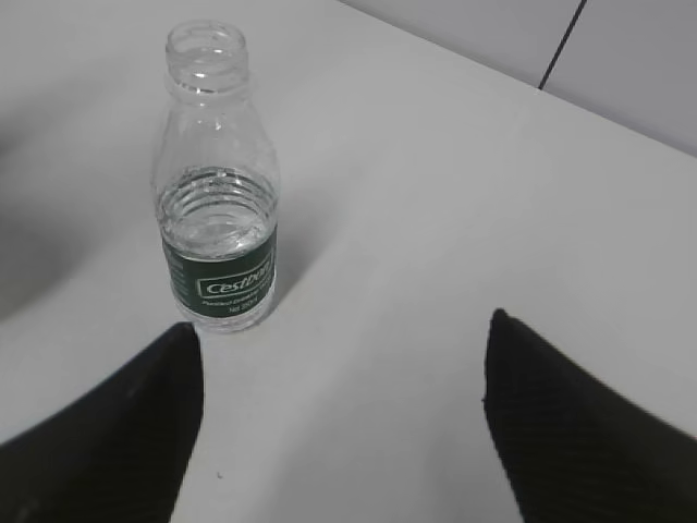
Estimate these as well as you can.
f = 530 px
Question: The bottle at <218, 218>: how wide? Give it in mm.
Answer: Approximately 54 mm.

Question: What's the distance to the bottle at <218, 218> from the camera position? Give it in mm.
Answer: Approximately 237 mm.

